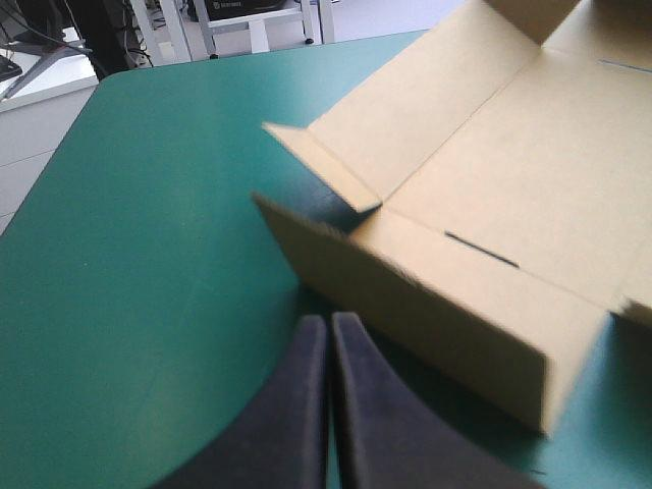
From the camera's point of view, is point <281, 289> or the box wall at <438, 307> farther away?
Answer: point <281, 289>
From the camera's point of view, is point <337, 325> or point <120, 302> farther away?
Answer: point <120, 302>
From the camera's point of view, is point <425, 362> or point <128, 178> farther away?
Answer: point <128, 178>
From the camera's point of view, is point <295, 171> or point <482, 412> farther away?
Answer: point <295, 171>
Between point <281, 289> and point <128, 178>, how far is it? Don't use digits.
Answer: twenty-two centimetres
